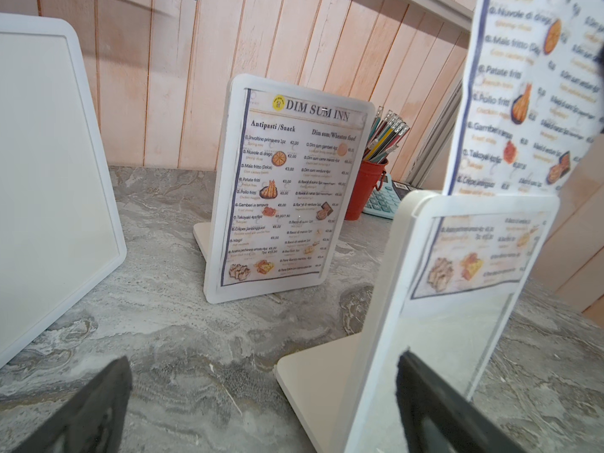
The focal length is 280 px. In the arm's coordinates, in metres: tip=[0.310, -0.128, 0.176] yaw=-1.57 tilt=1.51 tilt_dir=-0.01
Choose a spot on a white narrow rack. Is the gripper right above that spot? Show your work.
White narrow rack: at (447, 320)
Going straight down, the gripper lands: below the image
Gap right in the image ≈ 0.120 m
Gap up in the image ≈ 0.058 m
Image right, in the arm's axes = (cos(yaw), sin(yaw)) = (cos(-1.57), sin(-1.57)) = (0.001, -1.000)
Image up, in the arm's axes = (-sin(yaw), cos(yaw)) = (1.000, 0.001)
Move = gap right × image right + gap up × image up = 0.120 × (0.001, -1.000) + 0.058 × (1.000, 0.001) = (0.058, -0.120) m
Target = tip + move = (0.310, -0.128) + (0.058, -0.120) = (0.368, -0.248) m
Length of the move = √(0.058² + (-0.120)²) = 0.133 m
Lined up (within 0.02 m)? 0.133 ≥ 0.02, so no
